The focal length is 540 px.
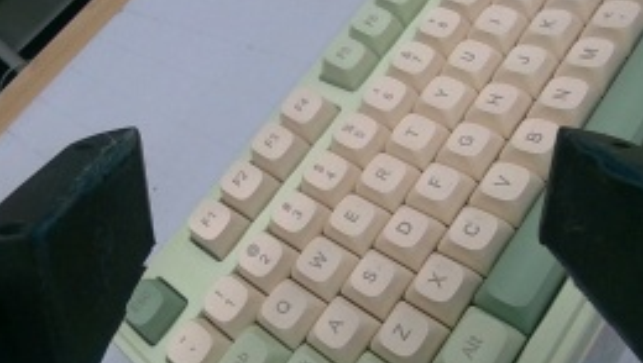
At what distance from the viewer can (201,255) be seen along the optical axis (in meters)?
0.202

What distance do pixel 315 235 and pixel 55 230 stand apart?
0.396 feet

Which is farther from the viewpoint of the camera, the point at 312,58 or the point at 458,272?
the point at 312,58

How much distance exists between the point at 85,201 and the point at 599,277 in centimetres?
8.3

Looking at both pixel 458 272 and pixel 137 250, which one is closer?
pixel 137 250

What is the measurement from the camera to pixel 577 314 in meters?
0.148

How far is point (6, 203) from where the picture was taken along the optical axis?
7.6 centimetres

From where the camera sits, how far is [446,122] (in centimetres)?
19.2

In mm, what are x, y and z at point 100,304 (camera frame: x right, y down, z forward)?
(-34, 19, 83)

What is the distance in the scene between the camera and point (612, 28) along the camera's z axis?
185mm

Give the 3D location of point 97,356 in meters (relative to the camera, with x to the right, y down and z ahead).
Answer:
(-0.035, 0.027, 0.082)

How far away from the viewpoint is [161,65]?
1.117ft

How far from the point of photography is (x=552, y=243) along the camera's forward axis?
0.330ft

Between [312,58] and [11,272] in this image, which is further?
[312,58]

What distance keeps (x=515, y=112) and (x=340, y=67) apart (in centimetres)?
7.1

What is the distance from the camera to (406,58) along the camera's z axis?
20.9 centimetres

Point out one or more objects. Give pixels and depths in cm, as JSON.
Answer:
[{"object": "keyboard", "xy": [414, 208], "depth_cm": 17.9}]

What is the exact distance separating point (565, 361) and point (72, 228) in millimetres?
130
